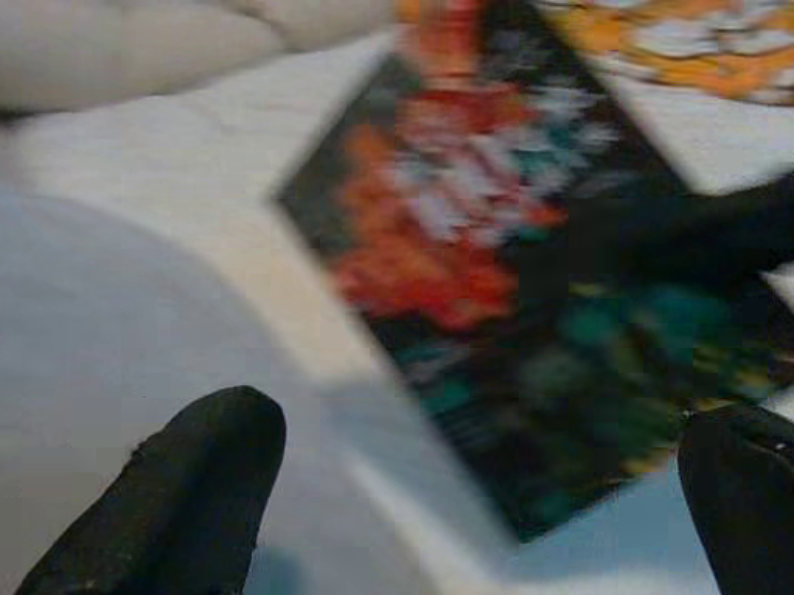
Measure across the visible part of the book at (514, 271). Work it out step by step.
Real size ≈ 14.4 cm
Endpoints: (393, 360), (665, 162)
Size in pixels = √((665 − 393)² + (360 − 162)²) = 336 px
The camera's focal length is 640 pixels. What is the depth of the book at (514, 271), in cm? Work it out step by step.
Depth = focal length × real size / size in pixels = 640 × 14.4 / 336 = 27.4 cm
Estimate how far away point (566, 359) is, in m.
0.27
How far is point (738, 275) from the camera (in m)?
0.23
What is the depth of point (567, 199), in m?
0.25
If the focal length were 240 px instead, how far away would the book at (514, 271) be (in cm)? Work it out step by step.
Depth = focal length × real size / size in pixels = 240 × 14.4 / 336 = 10.3 cm
